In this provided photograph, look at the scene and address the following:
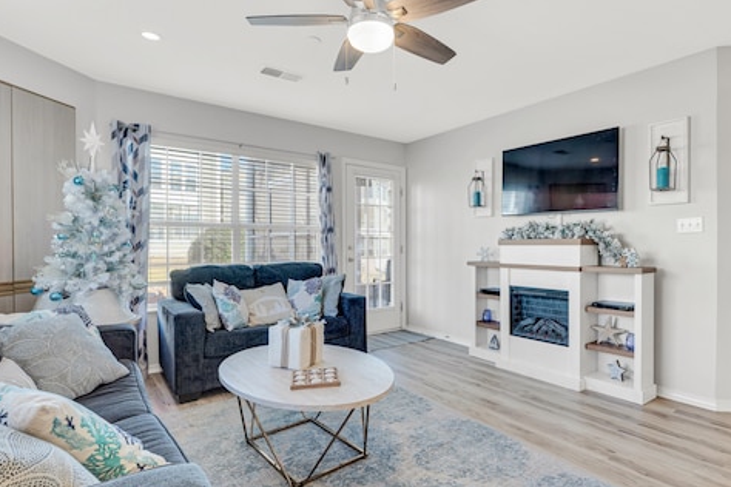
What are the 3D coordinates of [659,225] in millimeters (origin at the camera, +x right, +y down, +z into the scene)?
(2308, -139, 3054)

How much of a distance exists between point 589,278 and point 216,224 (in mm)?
3594

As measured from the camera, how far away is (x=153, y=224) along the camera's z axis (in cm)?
417

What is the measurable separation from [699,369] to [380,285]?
3.58 metres

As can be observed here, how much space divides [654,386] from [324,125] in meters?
4.21

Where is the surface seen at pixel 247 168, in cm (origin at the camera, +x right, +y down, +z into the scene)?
(-122, -79, 466)

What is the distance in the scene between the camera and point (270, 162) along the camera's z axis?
4.80 m

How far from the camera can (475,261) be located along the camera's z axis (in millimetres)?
4524

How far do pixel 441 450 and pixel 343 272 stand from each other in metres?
3.04

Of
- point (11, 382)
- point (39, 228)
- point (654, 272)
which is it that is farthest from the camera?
point (39, 228)

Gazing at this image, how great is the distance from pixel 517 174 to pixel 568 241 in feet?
3.56

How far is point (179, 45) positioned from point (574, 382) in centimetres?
390

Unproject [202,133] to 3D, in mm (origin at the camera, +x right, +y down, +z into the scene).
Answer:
(-1575, -1084, 4392)

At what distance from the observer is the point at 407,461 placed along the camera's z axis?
225 centimetres

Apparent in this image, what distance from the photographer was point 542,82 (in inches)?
138

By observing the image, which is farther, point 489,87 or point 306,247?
point 306,247

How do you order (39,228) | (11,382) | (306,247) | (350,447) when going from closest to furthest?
(11,382) → (350,447) → (39,228) → (306,247)

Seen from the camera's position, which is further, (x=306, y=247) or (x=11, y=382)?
(x=306, y=247)

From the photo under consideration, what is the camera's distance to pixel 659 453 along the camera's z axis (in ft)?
7.20

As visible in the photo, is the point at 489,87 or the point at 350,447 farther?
the point at 489,87

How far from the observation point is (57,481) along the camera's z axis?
91 cm

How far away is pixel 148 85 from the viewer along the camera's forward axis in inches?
157

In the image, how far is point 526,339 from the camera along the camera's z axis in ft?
12.1
